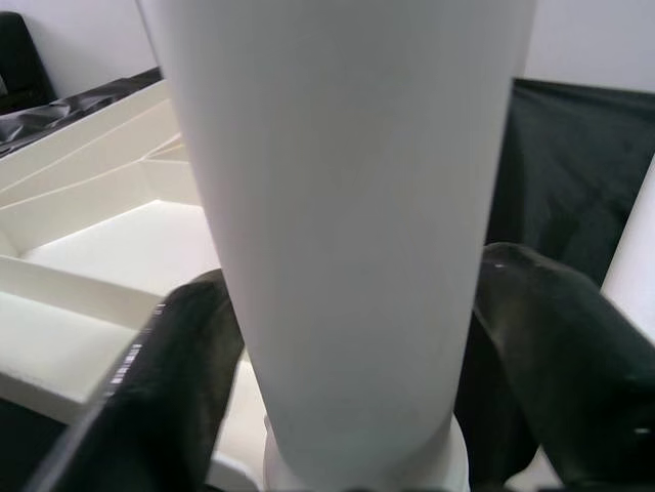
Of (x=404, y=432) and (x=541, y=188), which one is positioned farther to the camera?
(x=541, y=188)

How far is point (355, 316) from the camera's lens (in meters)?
0.06

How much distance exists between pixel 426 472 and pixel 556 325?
38mm

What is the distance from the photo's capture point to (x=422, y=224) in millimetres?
54

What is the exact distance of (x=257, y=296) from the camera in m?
0.06

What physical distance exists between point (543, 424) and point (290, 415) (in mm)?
43

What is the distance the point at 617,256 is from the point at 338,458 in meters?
0.21

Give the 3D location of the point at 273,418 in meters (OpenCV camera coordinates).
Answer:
(-0.011, 0.035, 0.080)

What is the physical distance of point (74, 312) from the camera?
221 millimetres

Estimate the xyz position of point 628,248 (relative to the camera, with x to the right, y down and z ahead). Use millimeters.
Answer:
(160, 4, 218)

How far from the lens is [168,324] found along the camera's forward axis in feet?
0.22

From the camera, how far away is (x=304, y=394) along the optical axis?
6.9cm

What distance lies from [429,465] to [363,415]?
23 mm

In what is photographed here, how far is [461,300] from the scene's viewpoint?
64mm

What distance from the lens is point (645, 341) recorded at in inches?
2.39

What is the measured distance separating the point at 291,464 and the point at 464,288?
51mm

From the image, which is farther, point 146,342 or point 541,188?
point 541,188

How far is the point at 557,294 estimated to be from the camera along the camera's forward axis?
2.71 inches

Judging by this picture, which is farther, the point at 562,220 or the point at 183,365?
the point at 562,220

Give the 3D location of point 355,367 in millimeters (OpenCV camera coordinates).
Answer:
(4, 19, 63)
